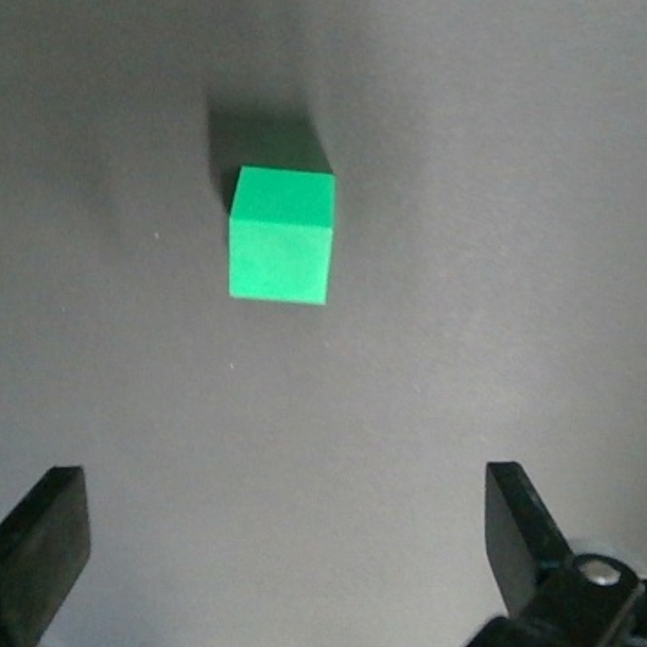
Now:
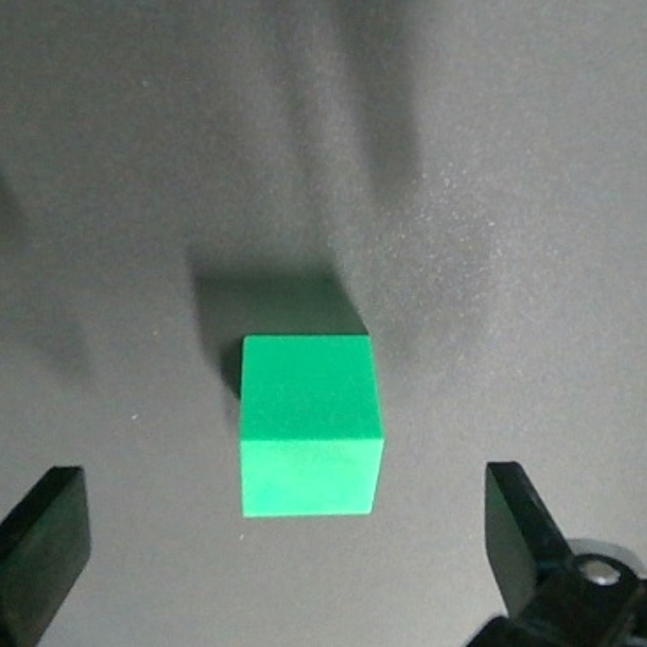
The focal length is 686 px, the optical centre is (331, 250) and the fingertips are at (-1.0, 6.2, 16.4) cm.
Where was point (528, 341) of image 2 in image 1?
[456, 192]
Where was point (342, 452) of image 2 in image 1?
[303, 238]
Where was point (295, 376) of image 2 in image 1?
[274, 188]
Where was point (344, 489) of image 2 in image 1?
[304, 274]
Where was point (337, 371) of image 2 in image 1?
[306, 189]
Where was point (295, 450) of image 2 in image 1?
[268, 232]
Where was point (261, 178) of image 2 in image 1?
[258, 38]
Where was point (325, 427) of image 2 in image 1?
[291, 216]
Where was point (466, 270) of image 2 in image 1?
[408, 123]
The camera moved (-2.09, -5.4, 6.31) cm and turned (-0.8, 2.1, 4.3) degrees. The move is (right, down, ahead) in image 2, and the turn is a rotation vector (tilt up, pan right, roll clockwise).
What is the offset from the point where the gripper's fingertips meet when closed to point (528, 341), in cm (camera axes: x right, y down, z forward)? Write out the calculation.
In image 1: (456, 192)
Lens distortion: small
Without the rotation = (456, 192) rotated by (0.8, -2.1, -4.3) degrees = (425, 174)
Shift in y = 174 - 341 = -167 px
Pixels from centre = 174 - 250 = -76 px
Depth = (focal length × move down - pixels from centre × move ahead) / shift = (686 × (-5.4) - (-76) × 6.31) / (-167) = (-3704.4 - (-479.56)) / (-167) = -3224.84 / (-167) = 19.3 cm
Right of the camera = (x - centre x) × depth / focal length = (528 - 331) × 19.3 / 686 = 5.5 cm
Down from the camera = (y - centre y) × depth / focal length = (341 - 250) × 19.3 / 686 = 2.6 cm
Offset = (right, down, depth) - fingertips = (5.5, 2.6, 19.3) - (-1.0, 6.2, 16.4) = (6.5, -3.6, 2.9) cm
Between the fingers? no
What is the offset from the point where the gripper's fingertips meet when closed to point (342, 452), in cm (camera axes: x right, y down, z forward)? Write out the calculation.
In image 1: (303, 238)
Lens distortion: small
Without the rotation = (303, 238) rotated by (0.8, -2.1, -4.3) degrees = (277, 231)
Shift in y = 231 - 452 = -221 px
Pixels from centre = 231 - 250 = -19 px
Depth = (focal length × move down - pixels from centre × move ahead) / shift = (686 × (-5.4) - (-19) × 6.31) / (-221) = (-3704.4 - (-119.89)) / (-221) = -3584.51 / (-221) = 16.2 cm
Right of the camera = (x - centre x) × depth / focal length = (342 - 331) × 16.2 / 686 = 0.3 cm
Down from the camera = (y - centre y) × depth / focal length = (452 - 250) × 16.2 / 686 = 4.8 cm
Offset = (right, down, depth) - fingertips = (0.3, 4.8, 16.2) - (-1.0, 6.2, 16.4) = (1.3, -1.4, -0.2) cm
Between the fingers? maybe
